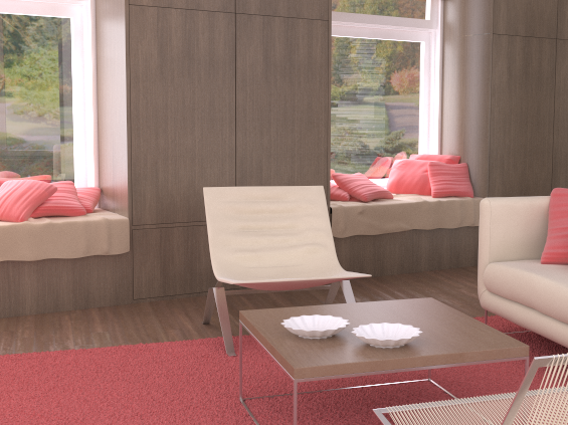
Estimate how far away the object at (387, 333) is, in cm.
313.3
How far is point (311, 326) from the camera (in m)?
3.220
